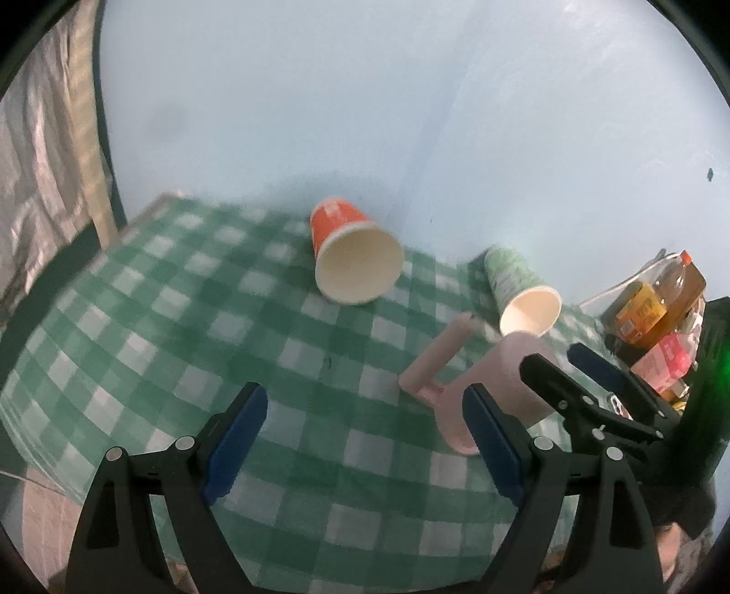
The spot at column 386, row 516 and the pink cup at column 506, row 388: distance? about 0.124 metres
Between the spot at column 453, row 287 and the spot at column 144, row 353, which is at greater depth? the spot at column 453, row 287
